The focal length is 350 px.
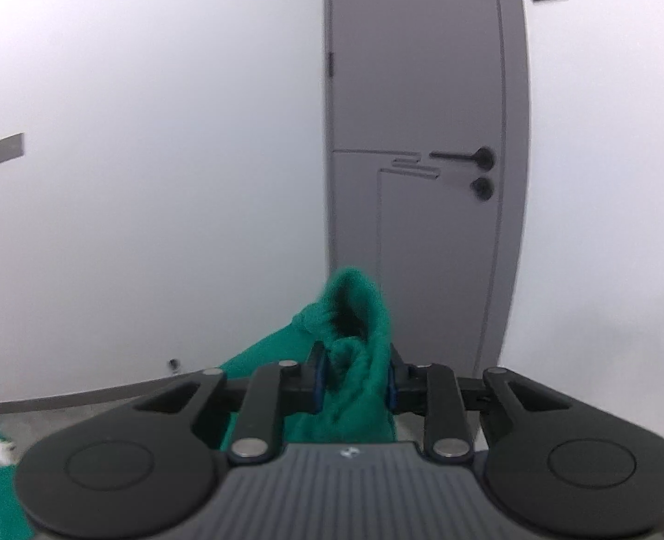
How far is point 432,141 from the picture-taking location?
37.32 inches

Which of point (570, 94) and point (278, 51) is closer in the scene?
point (570, 94)

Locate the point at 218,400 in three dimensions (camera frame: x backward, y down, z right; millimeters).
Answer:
(-83, 34, -30)

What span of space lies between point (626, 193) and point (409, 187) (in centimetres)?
66.3

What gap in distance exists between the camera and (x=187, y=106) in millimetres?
1151

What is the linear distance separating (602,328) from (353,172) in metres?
1.003

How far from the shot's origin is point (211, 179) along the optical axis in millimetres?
1282

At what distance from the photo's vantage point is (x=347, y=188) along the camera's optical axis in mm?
1349

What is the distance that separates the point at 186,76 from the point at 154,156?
1.092ft

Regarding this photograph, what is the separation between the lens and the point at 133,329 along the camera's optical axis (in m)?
1.289

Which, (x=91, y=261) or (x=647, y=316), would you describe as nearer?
(x=647, y=316)

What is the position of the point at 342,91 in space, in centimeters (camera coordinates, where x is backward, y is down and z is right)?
(-126.8, -71.7, 3.4)

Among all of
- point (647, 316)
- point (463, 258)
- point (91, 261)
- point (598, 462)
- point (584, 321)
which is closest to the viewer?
point (598, 462)

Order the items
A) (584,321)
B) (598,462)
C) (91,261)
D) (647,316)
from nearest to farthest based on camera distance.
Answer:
(598,462), (647,316), (584,321), (91,261)

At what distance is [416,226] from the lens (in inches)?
41.92

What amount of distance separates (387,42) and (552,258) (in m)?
0.894

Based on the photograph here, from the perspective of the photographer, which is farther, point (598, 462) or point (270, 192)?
point (270, 192)

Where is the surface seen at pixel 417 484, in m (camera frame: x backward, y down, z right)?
(-0.048, 0.035, 0.013)

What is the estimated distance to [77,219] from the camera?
42.12 inches

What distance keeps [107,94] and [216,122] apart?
1.546ft

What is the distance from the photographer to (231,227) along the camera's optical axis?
1372mm

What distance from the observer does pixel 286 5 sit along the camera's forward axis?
117.6 centimetres

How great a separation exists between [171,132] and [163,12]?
0.525 meters
